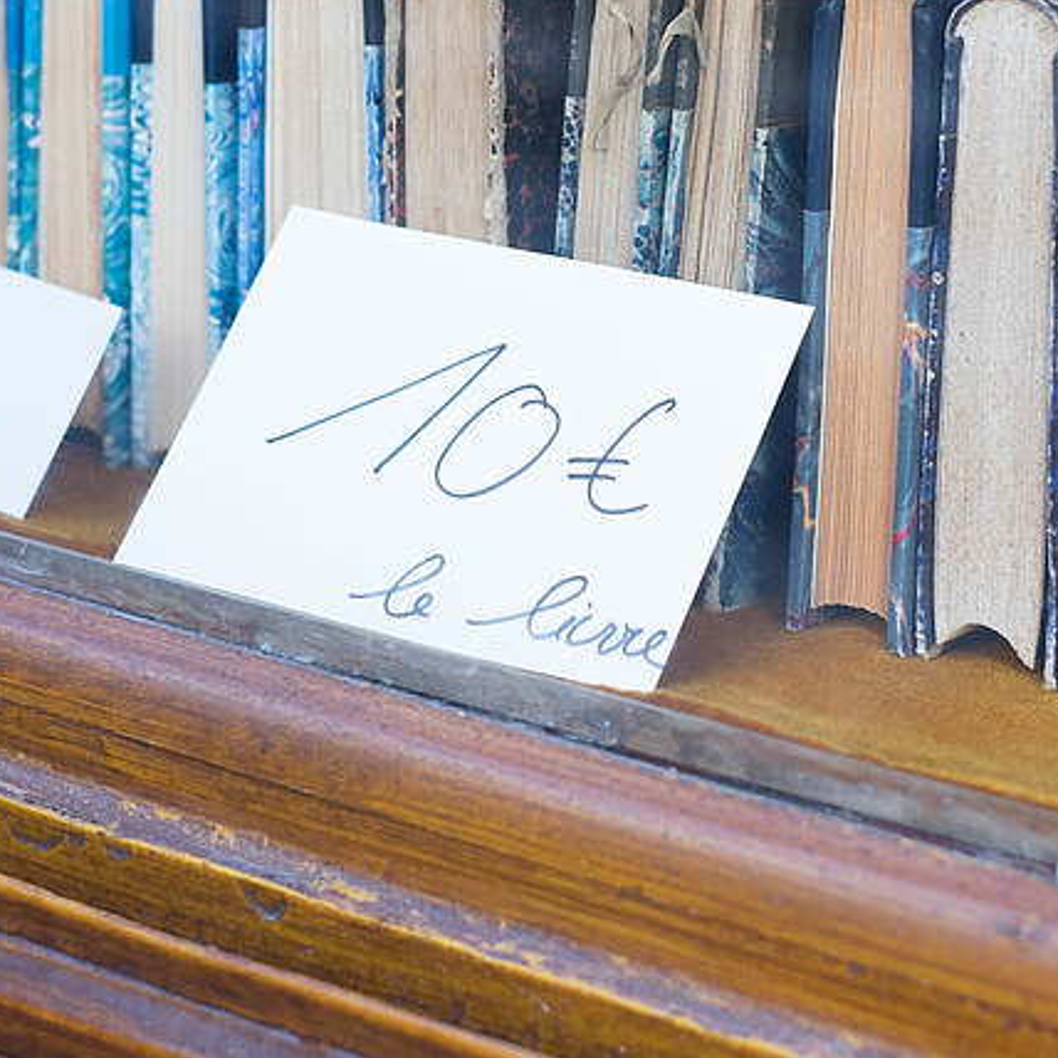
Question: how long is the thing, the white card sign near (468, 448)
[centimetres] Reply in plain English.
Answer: Roughly 16 centimeters.

